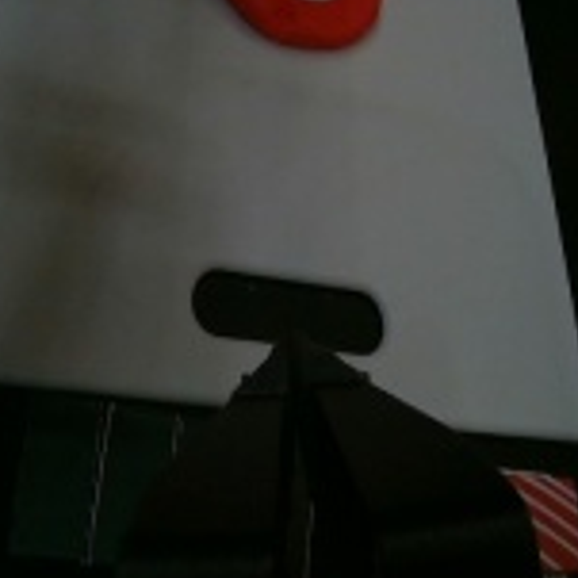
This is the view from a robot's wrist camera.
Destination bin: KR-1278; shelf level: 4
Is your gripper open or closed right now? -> My gripper looks closed, with its two finger tips together.
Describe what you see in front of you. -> A white board with a dark, rounded slot near its lower edge fills most of the dim view, and part of a rounded red object shows at the top. My dark gripper fingers reach up from the bottom. There is a dark green surface at the lower left and something red with pale stripes at the lower right.
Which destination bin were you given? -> The destination bin is KR-1278.
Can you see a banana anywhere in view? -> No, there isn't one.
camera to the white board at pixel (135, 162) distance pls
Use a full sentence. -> The distance between the lens and the white board at pixel (135, 162) is 0.252 meters.
